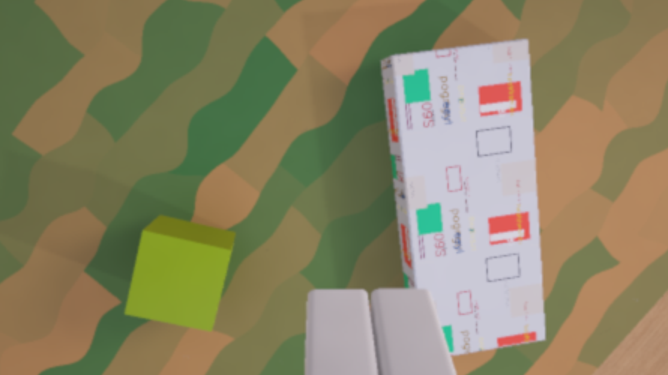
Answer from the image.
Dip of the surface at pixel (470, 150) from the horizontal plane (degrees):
0
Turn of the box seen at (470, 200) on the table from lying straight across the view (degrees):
83
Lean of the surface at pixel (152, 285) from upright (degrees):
90
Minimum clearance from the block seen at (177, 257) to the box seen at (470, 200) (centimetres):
8.4
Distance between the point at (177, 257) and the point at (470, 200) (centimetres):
14.0
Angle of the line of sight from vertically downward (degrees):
10
